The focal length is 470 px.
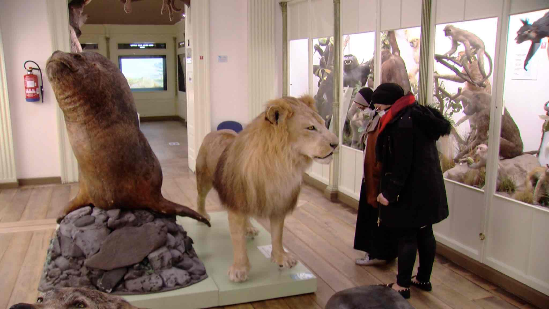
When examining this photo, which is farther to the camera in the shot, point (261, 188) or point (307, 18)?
point (307, 18)

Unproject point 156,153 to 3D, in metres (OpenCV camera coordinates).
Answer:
(-2.18, -0.03, 8.71)

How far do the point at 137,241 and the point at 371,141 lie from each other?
1775mm

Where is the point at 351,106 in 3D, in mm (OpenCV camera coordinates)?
(848, -536, 5207)

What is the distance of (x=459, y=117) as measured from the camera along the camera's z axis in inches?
146

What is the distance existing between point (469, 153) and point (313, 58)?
287 cm

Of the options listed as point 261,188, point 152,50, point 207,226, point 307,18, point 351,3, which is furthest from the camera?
point 152,50

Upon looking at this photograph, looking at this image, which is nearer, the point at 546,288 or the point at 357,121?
the point at 546,288

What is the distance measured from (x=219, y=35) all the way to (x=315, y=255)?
3863 millimetres

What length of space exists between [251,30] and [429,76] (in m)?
3.32

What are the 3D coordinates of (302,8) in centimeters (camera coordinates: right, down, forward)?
(37, -195, 626)

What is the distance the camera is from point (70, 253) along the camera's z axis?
3006 millimetres

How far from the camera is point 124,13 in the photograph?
12.0 m

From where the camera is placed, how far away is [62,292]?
3.88ft

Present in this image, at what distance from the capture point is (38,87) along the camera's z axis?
6191 millimetres

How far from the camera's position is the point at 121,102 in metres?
3.04

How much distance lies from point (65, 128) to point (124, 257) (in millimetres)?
4103

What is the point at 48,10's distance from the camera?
6043 millimetres

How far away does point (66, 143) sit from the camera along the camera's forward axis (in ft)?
20.9

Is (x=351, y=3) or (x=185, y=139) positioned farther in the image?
(x=185, y=139)

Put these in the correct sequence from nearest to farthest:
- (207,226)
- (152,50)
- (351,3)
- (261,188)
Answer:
(261,188) → (207,226) → (351,3) → (152,50)

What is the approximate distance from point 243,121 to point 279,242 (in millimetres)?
4002

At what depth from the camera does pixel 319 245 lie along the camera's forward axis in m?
4.17
